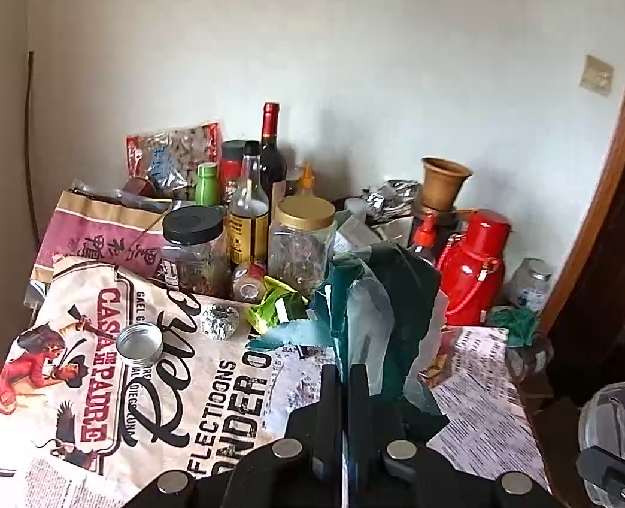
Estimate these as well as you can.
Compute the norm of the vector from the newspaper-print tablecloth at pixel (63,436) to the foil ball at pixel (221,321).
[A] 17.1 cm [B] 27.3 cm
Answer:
B
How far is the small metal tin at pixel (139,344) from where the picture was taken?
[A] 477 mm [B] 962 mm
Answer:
A
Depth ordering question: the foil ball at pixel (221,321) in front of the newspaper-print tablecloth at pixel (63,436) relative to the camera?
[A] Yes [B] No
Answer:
B
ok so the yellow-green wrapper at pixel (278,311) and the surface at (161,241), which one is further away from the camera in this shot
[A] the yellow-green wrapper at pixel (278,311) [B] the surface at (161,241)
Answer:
B
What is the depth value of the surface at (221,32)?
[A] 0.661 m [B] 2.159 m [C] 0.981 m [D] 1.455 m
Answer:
A
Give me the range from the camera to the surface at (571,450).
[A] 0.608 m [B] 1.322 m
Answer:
A
